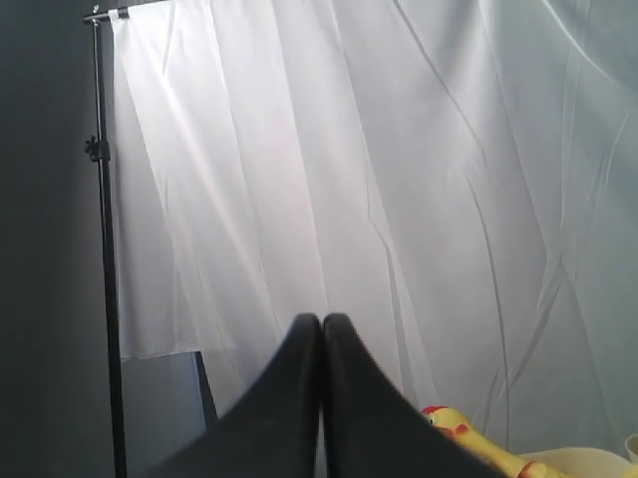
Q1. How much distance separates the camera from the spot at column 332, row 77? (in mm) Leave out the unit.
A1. 875

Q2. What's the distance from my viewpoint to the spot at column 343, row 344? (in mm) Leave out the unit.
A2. 98

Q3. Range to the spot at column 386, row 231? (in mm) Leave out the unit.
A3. 852

